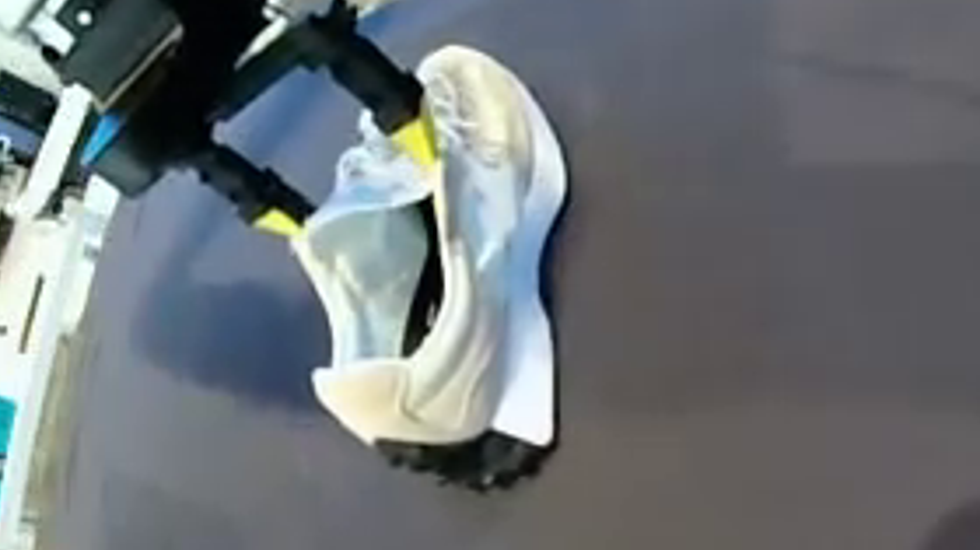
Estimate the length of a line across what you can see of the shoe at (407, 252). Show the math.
Real size ≈ 13.7 cm
Edge pixels: (295, 248), (540, 258)
Size in pixels = √((540 − 295)² + (258 − 248)²) = 245 px
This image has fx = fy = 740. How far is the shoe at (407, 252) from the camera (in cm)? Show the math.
Distance = focal length × real size / size in pixels = 740 × 13.7 / 245 = 41.4 cm
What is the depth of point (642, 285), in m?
0.396
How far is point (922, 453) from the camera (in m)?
0.285
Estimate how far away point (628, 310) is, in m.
0.395
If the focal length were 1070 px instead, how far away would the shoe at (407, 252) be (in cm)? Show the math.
Distance = focal length × real size / size in pixels = 1070 × 13.7 / 245 = 59.8 cm
